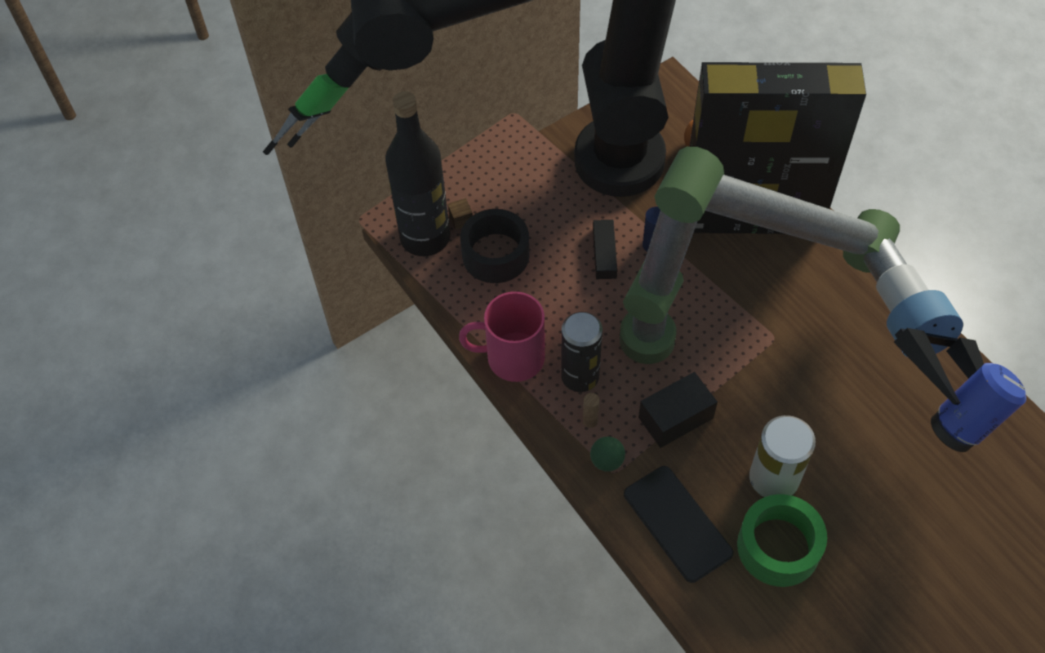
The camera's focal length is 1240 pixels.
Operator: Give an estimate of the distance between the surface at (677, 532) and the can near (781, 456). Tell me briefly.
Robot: Around 0.17 m, point to point.
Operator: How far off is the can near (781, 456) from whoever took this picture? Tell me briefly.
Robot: Around 1.52 m.
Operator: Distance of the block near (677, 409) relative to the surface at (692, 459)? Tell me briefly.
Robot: Approximately 0.07 m.
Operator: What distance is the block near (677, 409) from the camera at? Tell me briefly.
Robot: 1.64 m, roughly.
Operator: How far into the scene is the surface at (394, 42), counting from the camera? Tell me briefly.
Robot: I'd estimate 1.66 m.
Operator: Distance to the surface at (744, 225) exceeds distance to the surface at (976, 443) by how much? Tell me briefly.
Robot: I'd say 0.32 m.
